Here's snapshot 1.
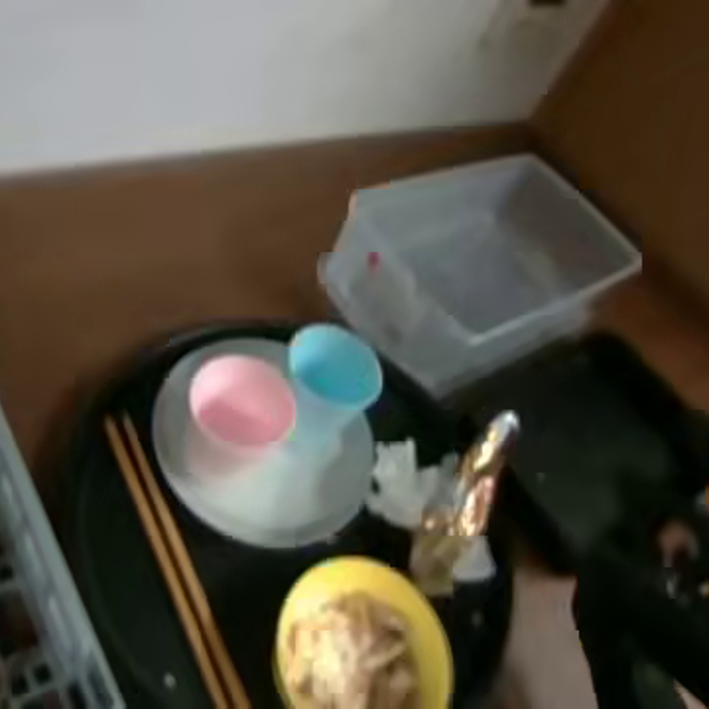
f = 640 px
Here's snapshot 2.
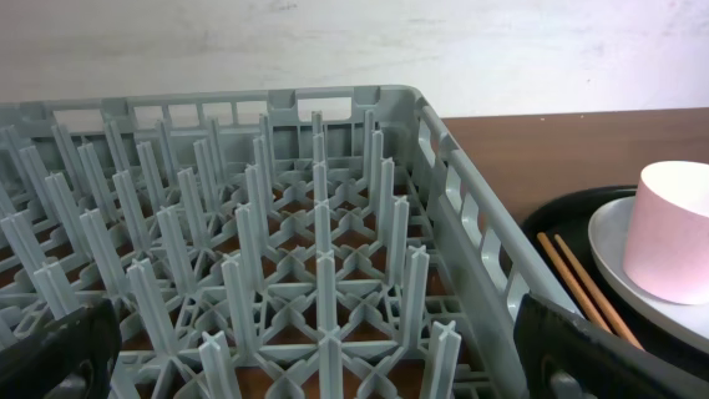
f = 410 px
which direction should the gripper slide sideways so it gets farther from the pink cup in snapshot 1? right
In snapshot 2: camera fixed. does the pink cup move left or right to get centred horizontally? left
